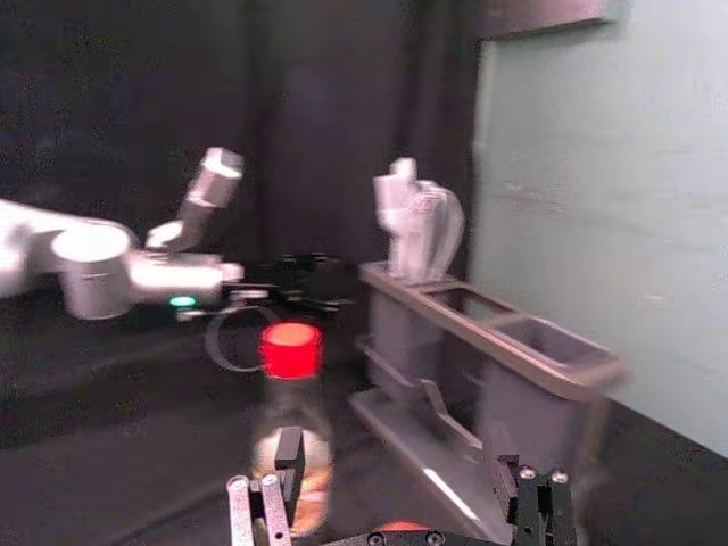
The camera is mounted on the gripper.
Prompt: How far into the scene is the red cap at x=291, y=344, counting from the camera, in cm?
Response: 24.8 cm

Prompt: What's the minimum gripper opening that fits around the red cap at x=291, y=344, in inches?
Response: 1.3 in

